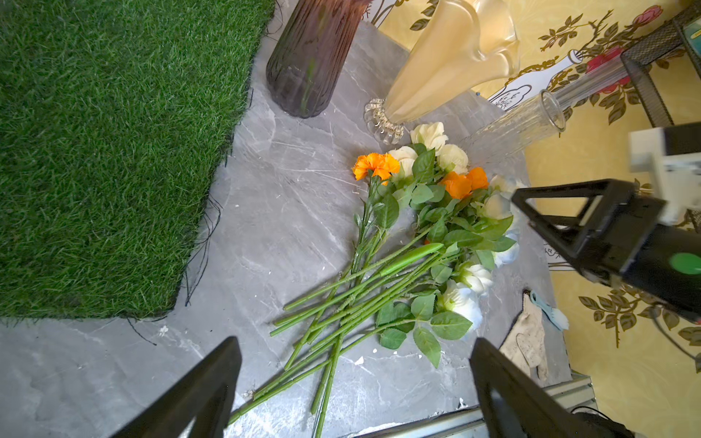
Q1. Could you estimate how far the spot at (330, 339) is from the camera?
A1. Its depth is about 31.1 centimetres.

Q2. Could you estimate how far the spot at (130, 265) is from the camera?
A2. Its depth is about 23.9 centimetres.

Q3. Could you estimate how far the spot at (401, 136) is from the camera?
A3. Its depth is about 49.6 centimetres.

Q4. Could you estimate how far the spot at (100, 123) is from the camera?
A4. Its depth is about 25.5 centimetres.

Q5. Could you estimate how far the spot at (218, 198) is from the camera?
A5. Its depth is about 30.5 centimetres.

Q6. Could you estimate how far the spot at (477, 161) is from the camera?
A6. Its depth is about 53.4 centimetres.

